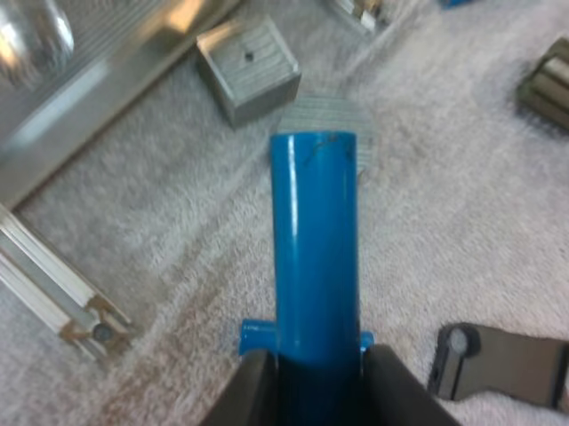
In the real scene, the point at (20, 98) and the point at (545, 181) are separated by 0.267 metres, point to point.
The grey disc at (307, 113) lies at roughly 0.271 metres from the camera.
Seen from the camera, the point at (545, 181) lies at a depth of 0.304 metres.
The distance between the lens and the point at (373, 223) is 0.290 metres.
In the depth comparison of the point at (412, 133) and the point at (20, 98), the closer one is the point at (20, 98).
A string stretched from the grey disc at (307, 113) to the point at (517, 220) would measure 0.130 metres.
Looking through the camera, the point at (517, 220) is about 0.297 metres away.
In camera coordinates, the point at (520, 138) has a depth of 0.308 metres.
